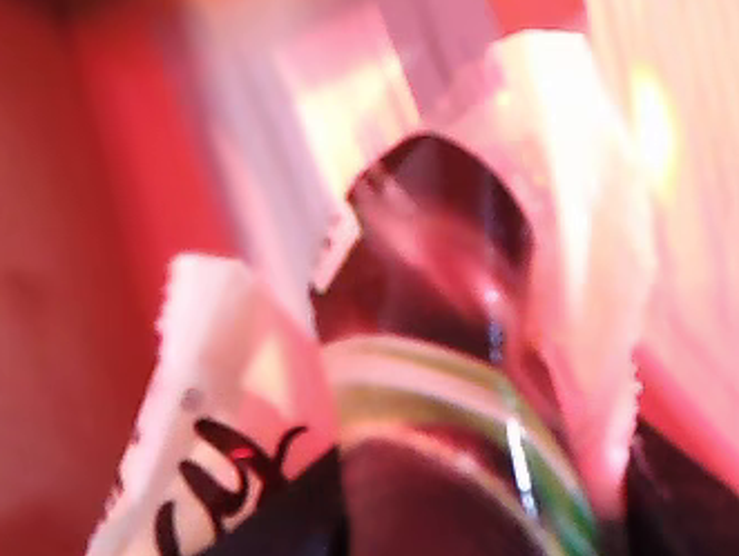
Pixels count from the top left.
Operator: For this image, determine the depth of the point at column 402, row 510.
Robot: 8.9cm
Operator: does the camera sit more than 30cm from the point at column 195, row 411
Robot: No
Operator: What's the as-the-crow-flies distance from the point at column 94, row 204 to the point at column 68, row 278?
Robot: 2.1cm
